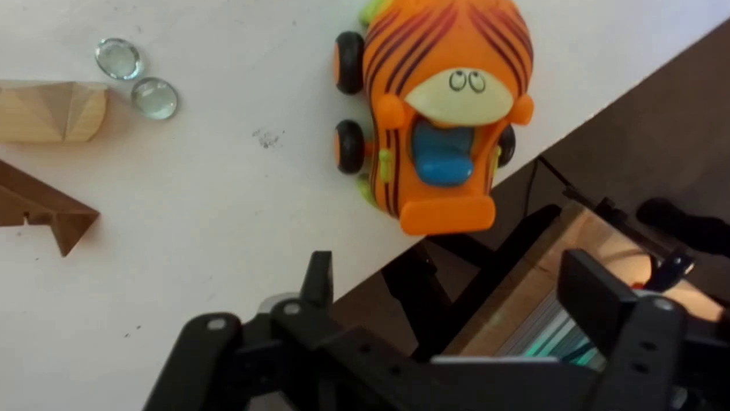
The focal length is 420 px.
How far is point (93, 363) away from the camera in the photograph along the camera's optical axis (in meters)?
0.265

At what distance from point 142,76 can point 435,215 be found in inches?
6.19

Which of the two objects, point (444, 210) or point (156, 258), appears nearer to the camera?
point (444, 210)

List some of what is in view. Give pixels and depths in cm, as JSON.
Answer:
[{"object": "toy car", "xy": [452, 101], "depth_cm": 17.4}, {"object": "wooden block", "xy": [48, 111], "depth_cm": 18.8}]

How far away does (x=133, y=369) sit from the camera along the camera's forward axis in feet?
0.891

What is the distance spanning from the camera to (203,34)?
205mm

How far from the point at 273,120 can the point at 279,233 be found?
6.8 cm

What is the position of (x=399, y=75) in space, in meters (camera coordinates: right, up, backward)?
(0.014, 0.054, -0.178)

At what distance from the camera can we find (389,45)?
179 millimetres

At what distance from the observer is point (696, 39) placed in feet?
0.845

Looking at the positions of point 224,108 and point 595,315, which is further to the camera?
point 224,108

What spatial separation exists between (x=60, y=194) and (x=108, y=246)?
0.120 feet

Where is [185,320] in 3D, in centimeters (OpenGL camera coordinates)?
(-11.2, -7.2, -26.5)

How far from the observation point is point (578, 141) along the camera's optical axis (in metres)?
1.399

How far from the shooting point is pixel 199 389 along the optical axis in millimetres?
85

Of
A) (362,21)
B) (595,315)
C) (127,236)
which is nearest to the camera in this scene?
(595,315)

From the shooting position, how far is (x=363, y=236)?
10.50 inches

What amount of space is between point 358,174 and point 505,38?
4.28 inches
